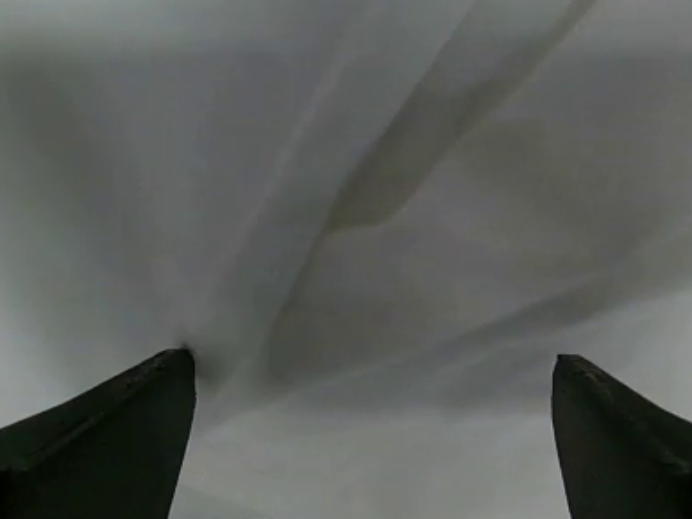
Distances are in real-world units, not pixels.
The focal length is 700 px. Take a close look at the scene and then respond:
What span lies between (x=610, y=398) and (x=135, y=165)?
91mm

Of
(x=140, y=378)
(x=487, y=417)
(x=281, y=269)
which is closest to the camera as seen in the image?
(x=140, y=378)

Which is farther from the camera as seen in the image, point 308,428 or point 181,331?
point 308,428

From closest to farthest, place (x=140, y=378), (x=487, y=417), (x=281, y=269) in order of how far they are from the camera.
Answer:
(x=140, y=378) < (x=281, y=269) < (x=487, y=417)

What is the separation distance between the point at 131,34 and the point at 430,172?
5.5 centimetres

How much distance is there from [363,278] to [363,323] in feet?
0.051

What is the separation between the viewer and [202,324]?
16.3 cm

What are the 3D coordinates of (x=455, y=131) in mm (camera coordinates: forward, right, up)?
(122, 19, 22)

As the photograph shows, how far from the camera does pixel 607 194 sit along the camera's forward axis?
0.131 metres

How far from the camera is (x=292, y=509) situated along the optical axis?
0.774ft

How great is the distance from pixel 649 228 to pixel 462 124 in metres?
0.048

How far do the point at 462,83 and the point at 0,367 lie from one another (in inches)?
5.22

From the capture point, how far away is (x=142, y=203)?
0.446 feet

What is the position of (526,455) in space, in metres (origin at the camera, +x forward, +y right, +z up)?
(0.209, 0.055, -0.060)

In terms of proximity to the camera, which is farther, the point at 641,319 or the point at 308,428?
the point at 308,428

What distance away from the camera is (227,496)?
0.231m

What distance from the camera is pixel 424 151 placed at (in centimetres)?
12.5

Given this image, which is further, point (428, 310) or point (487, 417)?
point (487, 417)

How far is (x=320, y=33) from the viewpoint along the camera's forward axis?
0.358 ft

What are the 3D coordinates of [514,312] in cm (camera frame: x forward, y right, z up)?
(15.8, 3.8, -1.2)

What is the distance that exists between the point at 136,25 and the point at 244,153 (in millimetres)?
27

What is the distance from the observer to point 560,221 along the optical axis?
137 mm

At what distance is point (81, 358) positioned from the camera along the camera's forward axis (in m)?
0.173
